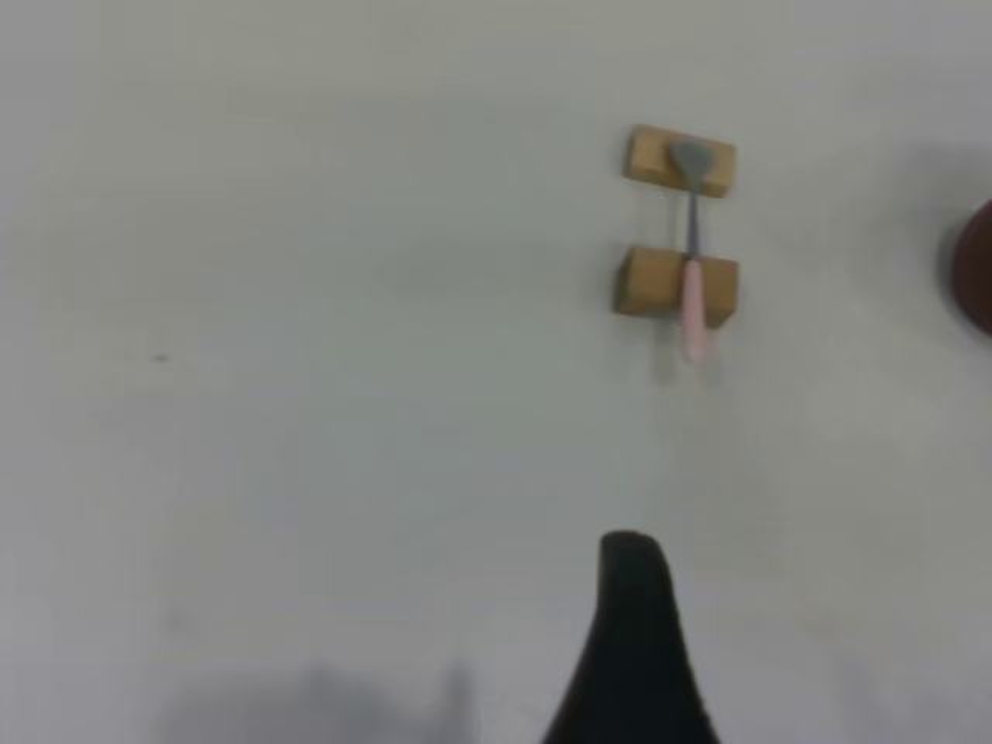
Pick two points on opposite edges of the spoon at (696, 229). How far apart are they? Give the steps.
Real size ~ 13.1 cm
Endpoints: (691, 141), (705, 354)
Apparent size = sqrt((705 - 691)**2 + (354 - 141)**2) = 213 px
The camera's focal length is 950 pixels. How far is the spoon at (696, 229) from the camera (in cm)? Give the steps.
Depth = focal length * real size / apparent size = 950 * 13.1 / 213 = 58.4 cm
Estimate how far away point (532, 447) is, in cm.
50.8
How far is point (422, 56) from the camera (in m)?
0.59
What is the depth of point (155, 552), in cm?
46.6
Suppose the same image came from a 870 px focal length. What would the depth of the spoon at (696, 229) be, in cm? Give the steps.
Depth = focal length * real size / apparent size = 870 * 13.1 / 213 = 53.5 cm
